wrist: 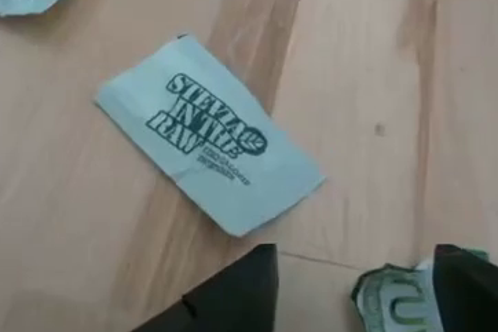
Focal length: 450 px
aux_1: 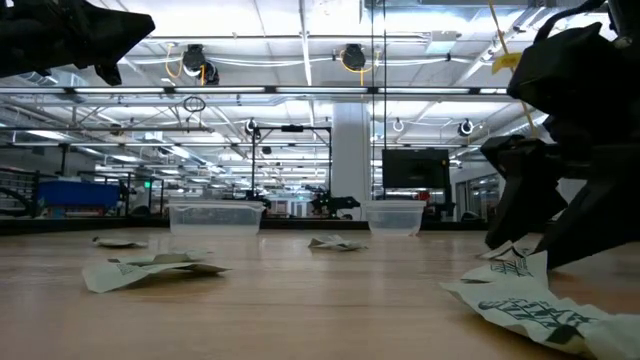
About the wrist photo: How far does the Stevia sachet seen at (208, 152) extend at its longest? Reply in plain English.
Maybe 61 mm.
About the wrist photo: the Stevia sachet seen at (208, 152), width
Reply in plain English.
I'd estimate 34 mm.
